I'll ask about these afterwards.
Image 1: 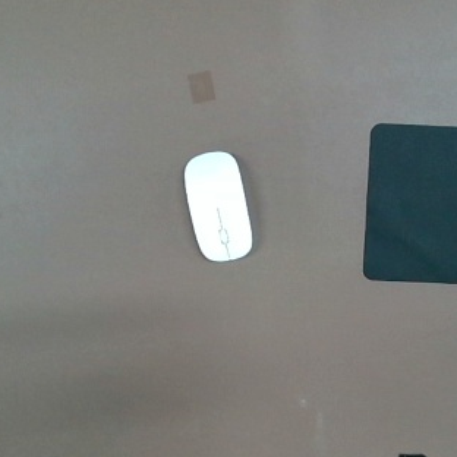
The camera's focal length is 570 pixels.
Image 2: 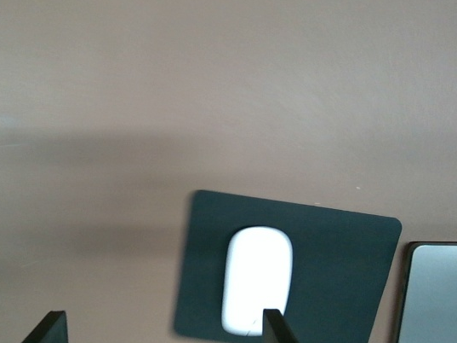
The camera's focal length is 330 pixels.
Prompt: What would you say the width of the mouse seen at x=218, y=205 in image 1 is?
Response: 60 mm

